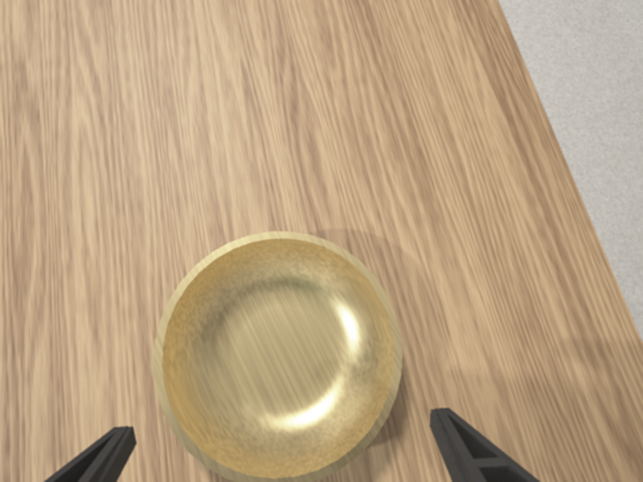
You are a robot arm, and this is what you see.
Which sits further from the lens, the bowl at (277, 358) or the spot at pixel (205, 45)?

The spot at pixel (205, 45)

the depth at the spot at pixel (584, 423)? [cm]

17.3 centimetres

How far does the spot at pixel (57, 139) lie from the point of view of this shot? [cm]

18.6 centimetres

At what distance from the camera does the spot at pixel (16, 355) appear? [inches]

6.2 inches

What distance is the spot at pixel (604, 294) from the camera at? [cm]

19.2 centimetres

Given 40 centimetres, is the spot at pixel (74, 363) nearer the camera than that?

Yes

